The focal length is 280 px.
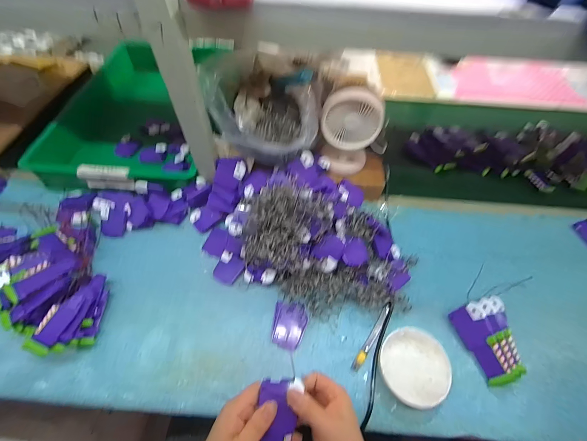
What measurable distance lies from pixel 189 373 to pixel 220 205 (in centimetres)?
30.5

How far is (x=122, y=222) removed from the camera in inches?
22.28

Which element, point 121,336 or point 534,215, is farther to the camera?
point 534,215

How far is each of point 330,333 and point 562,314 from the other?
0.42 m

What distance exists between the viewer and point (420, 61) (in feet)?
3.30

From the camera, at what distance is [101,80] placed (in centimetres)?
76.3

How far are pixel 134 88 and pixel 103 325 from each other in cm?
72.3

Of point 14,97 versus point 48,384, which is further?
point 14,97

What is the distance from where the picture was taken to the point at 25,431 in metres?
0.79

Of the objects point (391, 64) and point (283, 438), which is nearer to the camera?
point (283, 438)

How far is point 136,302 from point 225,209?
0.23 m

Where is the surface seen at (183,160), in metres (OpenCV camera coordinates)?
(-0.261, -0.142, 0.660)

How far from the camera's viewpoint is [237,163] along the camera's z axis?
54.6 centimetres

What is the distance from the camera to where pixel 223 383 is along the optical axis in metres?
0.44

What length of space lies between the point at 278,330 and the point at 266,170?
31.9 cm

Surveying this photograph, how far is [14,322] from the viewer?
1.402 feet

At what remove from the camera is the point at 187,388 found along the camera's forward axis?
428 mm

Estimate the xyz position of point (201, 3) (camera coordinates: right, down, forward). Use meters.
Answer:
(-0.111, -0.262, 0.335)

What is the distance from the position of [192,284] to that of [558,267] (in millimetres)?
706

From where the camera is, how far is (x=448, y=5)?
0.44m

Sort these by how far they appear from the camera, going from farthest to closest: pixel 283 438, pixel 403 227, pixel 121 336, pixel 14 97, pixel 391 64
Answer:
pixel 391 64, pixel 14 97, pixel 403 227, pixel 121 336, pixel 283 438

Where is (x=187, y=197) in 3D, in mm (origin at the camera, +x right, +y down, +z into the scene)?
(-224, -48, 585)

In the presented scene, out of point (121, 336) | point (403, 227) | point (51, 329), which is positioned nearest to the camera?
point (51, 329)
